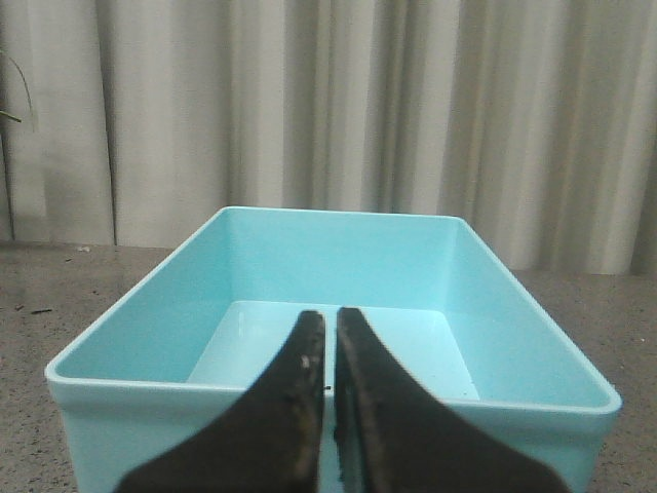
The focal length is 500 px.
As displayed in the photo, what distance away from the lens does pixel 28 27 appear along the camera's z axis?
2.039 feet

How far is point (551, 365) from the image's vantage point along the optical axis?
0.858 ft

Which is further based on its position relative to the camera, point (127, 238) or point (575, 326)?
point (127, 238)

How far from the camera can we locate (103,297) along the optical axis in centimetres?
53.0

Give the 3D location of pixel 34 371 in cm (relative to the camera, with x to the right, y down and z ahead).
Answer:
(-23.0, 11.3, 39.8)

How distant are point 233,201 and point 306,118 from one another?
0.151 m

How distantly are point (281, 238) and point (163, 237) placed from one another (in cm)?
25.0

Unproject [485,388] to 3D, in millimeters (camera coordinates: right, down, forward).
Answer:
(111, 116, 363)

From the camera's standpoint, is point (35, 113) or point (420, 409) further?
point (35, 113)

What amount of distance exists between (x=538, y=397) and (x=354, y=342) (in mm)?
221

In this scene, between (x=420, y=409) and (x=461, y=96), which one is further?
(x=461, y=96)

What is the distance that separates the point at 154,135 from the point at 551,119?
19.58 inches

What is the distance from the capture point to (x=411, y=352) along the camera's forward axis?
434mm

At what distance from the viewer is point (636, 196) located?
2.112 feet

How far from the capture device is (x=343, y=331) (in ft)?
0.324

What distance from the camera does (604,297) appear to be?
0.589 meters

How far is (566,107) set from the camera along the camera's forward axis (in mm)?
643
